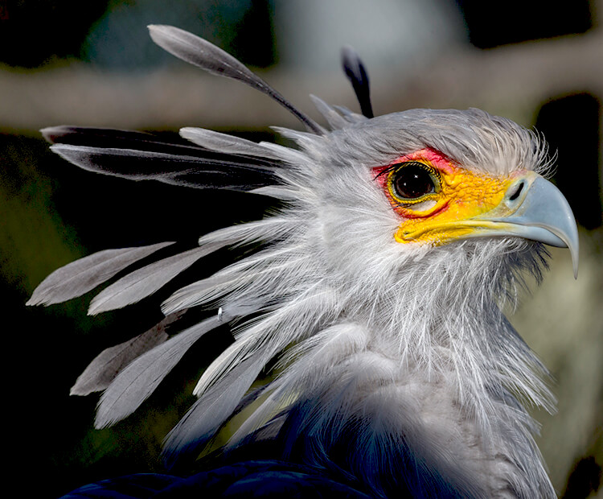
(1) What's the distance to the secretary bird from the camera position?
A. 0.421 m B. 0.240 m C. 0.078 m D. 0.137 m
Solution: A
